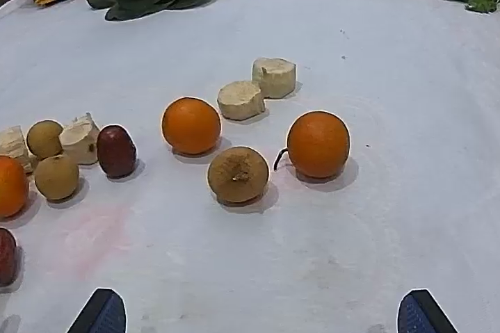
How wide must the gripper open to fit around the brown round fruit @ x=237, y=172? A rough figure will do. Say it as you would aloud. Answer: twenty-eight millimetres
From this vantage point, how far off is the brown round fruit @ x=237, y=172? A rough figure will do. Say it as you would aloud. Answer: one hundred ninety-five millimetres
